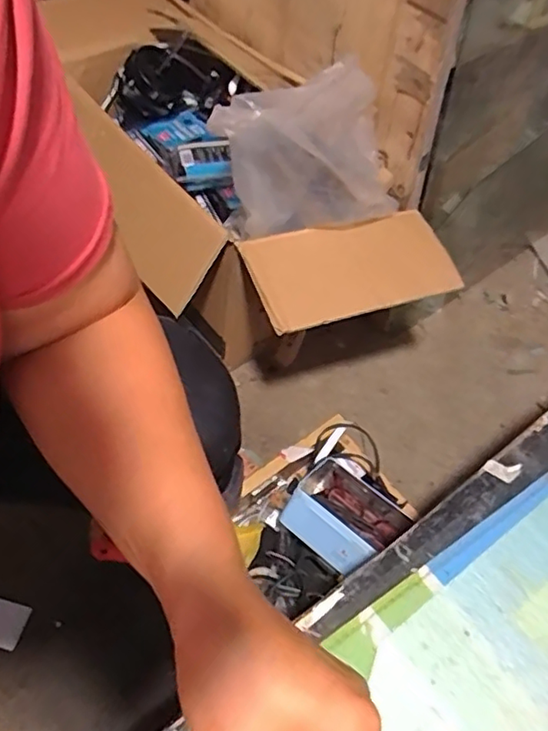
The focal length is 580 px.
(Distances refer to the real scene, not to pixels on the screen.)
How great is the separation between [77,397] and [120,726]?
0.527 metres

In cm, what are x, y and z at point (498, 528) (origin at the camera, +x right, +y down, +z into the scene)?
(20.5, 14.9, 53.1)

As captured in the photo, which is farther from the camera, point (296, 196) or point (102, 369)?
point (296, 196)

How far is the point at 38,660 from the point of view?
69.5cm

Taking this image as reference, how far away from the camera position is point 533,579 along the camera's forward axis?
50.2 cm

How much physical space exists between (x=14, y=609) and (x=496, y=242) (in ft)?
3.202

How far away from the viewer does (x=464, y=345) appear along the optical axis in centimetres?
102.7

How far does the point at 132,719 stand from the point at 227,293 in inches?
20.43

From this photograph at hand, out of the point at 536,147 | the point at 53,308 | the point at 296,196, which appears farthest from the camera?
the point at 536,147

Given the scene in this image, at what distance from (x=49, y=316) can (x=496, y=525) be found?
430 mm

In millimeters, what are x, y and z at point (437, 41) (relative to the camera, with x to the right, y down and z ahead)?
(183, -361, 653)

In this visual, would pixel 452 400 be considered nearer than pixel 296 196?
No

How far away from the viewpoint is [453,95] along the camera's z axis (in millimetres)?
724

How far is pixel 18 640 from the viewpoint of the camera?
2.300 feet

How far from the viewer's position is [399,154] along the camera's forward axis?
0.772 metres

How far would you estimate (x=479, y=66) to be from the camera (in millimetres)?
720

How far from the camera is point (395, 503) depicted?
719 mm

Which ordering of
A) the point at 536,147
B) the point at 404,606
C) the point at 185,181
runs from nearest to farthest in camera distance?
the point at 404,606 → the point at 185,181 → the point at 536,147

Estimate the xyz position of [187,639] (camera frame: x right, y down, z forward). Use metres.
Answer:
(-0.036, 0.115, 0.242)

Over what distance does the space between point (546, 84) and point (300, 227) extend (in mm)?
564

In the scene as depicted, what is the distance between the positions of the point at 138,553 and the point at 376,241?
527mm

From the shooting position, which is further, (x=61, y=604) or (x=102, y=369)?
(x=61, y=604)

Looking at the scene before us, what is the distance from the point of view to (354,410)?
0.913 m
